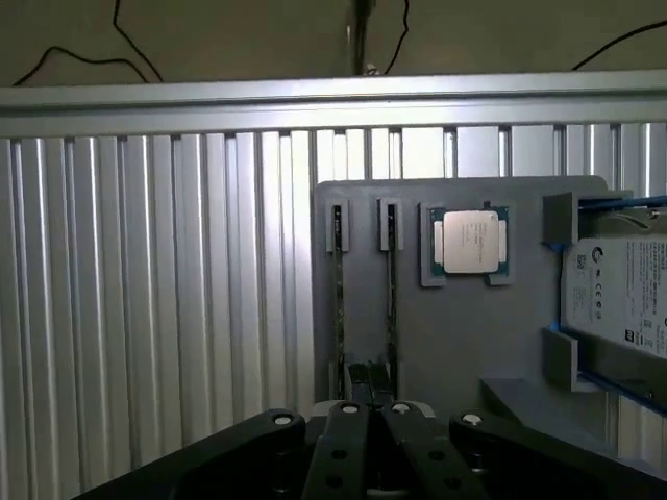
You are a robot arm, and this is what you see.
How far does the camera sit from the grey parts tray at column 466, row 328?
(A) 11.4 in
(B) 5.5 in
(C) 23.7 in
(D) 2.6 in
A
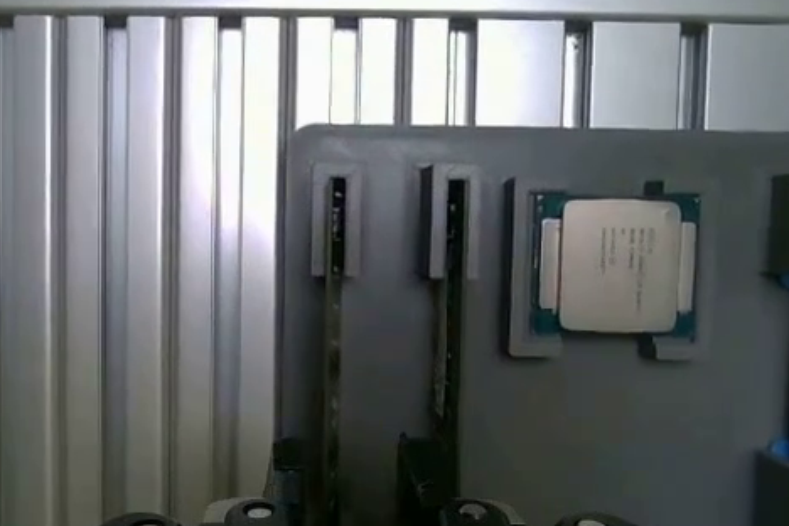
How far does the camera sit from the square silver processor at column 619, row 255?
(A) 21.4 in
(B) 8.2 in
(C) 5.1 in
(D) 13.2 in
B
